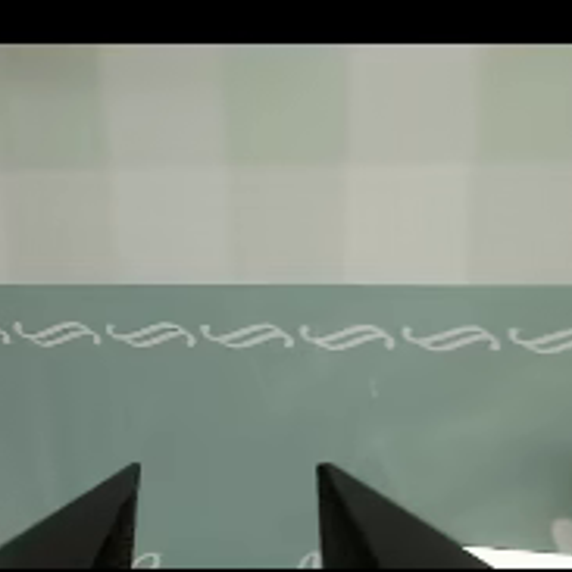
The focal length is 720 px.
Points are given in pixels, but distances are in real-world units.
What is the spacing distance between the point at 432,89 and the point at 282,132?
0.167 feet

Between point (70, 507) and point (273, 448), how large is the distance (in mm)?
138

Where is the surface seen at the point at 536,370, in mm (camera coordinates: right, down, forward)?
(92, 31, 271)

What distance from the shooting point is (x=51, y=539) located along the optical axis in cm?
13.5

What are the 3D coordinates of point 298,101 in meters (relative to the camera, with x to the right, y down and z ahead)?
(0.004, -0.062, 0.249)

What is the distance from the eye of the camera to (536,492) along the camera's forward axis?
284mm

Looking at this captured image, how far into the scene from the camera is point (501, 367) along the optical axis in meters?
0.271

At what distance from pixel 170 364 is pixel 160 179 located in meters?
0.071

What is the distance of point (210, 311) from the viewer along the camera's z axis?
0.882ft

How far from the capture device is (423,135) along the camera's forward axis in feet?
0.825

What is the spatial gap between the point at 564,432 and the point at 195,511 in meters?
0.148

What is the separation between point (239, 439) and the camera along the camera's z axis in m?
0.282

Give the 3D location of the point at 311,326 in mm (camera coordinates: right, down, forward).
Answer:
(9, 15, 269)

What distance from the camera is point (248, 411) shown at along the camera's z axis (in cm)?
27.9

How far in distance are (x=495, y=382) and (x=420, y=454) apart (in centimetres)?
4.0

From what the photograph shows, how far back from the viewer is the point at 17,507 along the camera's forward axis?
294mm

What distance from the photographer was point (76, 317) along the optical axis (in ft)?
0.890

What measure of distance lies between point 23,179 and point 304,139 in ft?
0.336
